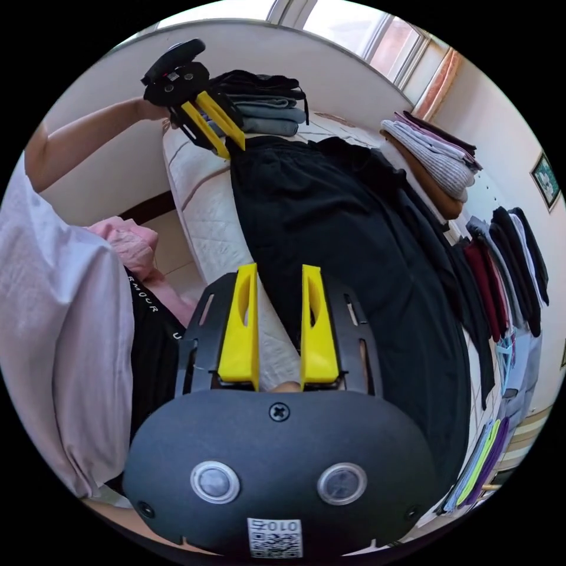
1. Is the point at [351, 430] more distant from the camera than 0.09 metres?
no
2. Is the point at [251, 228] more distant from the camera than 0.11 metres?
yes
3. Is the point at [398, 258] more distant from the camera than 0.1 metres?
yes
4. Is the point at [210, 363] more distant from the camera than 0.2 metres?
no
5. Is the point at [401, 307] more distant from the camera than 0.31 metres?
no
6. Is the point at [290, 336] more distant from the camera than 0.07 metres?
yes
